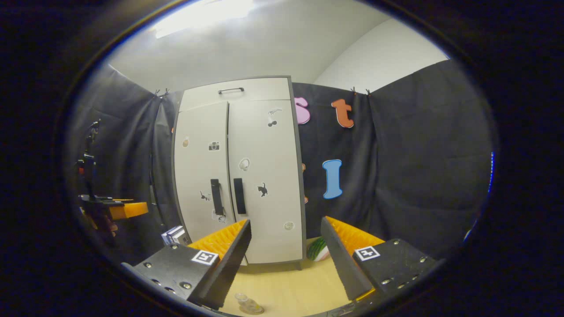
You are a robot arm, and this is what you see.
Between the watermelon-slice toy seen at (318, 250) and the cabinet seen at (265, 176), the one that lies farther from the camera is the watermelon-slice toy.
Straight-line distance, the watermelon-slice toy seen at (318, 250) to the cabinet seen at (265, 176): 602 millimetres.
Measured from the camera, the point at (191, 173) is 480 millimetres away.
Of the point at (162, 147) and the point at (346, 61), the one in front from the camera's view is the point at (162, 147).
